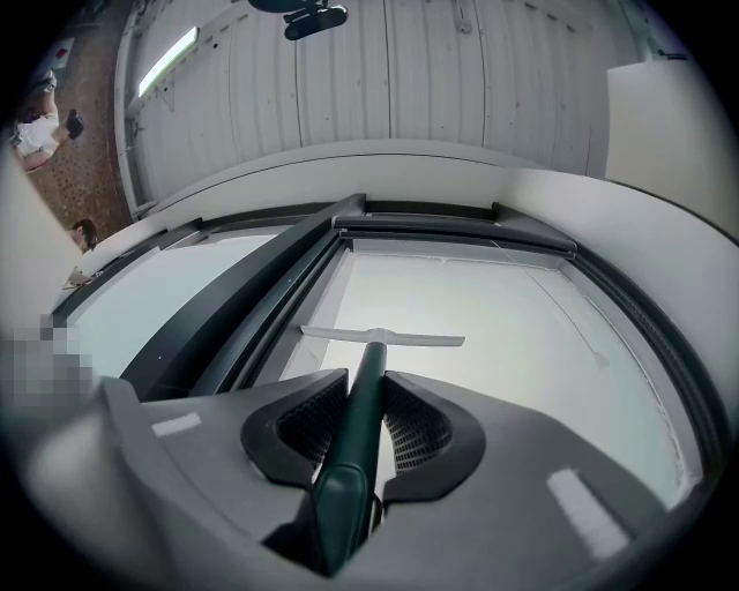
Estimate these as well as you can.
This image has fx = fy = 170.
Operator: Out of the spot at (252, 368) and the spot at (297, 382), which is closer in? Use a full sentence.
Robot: In the comparison between the spot at (252, 368) and the spot at (297, 382), the closer to the camera is the spot at (297, 382).
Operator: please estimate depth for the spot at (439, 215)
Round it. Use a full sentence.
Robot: The estimated depth of the spot at (439, 215) from the camera is 40 inches.
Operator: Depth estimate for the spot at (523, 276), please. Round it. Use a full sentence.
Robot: Along the camera's viewing axis, the spot at (523, 276) is 16 inches out.
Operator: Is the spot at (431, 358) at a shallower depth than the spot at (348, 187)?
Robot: yes
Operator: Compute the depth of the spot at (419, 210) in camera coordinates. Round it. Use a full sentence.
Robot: The distance from the camera to the spot at (419, 210) is 41 inches.
